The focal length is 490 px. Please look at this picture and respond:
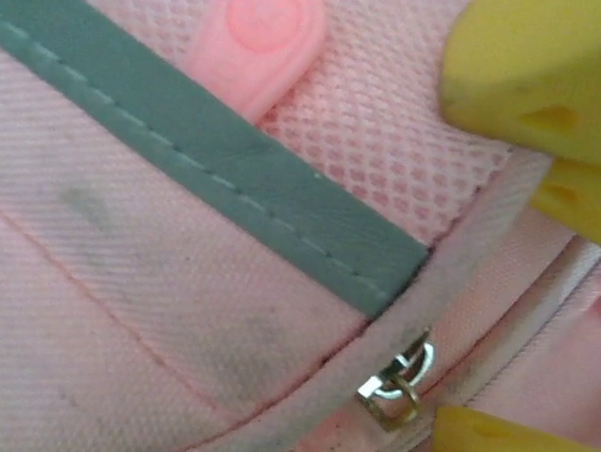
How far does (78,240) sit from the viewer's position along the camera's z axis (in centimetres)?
6.2

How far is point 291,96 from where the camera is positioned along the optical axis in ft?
0.21

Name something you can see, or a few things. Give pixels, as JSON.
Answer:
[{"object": "metal zipper slider", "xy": [395, 389]}, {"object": "grey-blue trim band", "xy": [212, 154]}]

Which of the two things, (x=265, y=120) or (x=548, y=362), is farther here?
(x=548, y=362)

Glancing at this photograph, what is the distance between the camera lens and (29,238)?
62mm

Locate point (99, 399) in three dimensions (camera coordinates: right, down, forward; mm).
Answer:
(-24, 21, 58)

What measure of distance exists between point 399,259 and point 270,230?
16mm

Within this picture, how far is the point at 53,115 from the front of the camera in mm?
63

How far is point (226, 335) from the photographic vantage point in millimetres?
59

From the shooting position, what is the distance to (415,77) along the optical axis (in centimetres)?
6.4

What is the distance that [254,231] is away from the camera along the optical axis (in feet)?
0.20

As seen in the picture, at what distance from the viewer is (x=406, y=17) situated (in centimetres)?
6.7

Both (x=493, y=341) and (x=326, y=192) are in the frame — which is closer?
(x=326, y=192)

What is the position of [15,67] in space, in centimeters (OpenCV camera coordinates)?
(-3.5, -2.0, 6.3)

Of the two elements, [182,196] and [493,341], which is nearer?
[182,196]

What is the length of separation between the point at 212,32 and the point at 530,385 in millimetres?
98
